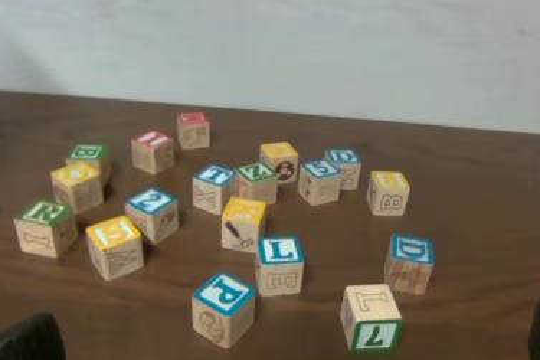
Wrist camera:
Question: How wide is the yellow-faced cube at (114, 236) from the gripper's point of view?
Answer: To grasp the yellow-faced cube at (114, 236), the gripper must open about 35 mm.

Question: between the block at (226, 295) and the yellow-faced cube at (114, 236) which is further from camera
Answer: In this photo, of the block at (226, 295) and the yellow-faced cube at (114, 236), the more distant one is the yellow-faced cube.

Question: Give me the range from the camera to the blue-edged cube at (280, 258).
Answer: From where the picture was taken, the blue-edged cube at (280, 258) is about 321 mm away.

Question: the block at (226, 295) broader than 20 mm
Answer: Yes.

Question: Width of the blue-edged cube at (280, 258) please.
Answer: Measured across, the blue-edged cube at (280, 258) comes to 33 mm.

